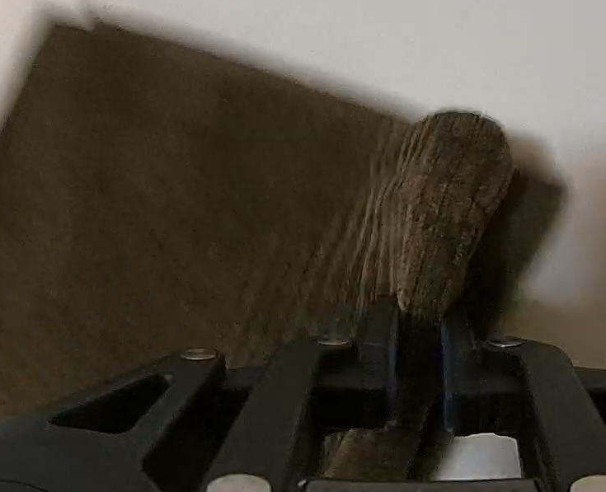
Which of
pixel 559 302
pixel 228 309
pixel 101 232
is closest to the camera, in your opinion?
pixel 559 302

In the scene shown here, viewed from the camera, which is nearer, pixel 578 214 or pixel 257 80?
pixel 578 214

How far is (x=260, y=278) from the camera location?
0.740 feet

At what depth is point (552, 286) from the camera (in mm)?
194

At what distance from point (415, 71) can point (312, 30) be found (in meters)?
0.050

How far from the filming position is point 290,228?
0.226 m

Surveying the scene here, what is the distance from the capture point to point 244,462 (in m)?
0.068

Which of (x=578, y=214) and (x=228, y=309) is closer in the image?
(x=578, y=214)

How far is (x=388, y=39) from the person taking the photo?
23.5 cm

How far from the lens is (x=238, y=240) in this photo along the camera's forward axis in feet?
0.765

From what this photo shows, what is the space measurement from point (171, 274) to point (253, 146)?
6.0 cm

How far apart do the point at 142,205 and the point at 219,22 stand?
89 mm

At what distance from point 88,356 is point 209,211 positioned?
0.082 metres

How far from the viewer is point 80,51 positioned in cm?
29.1

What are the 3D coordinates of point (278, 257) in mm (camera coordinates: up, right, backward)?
(-4, -9, -225)

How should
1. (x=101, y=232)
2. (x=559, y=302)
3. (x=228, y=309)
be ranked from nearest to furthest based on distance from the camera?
1. (x=559, y=302)
2. (x=228, y=309)
3. (x=101, y=232)

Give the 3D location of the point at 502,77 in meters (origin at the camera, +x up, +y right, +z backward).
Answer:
(0.063, 0.074, -0.215)

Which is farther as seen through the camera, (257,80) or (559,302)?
(257,80)

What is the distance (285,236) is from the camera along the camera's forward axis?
22.6cm

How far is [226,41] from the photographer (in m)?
0.262

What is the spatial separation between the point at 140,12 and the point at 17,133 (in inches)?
3.52

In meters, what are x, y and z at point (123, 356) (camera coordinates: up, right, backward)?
(-0.045, -0.074, -0.241)
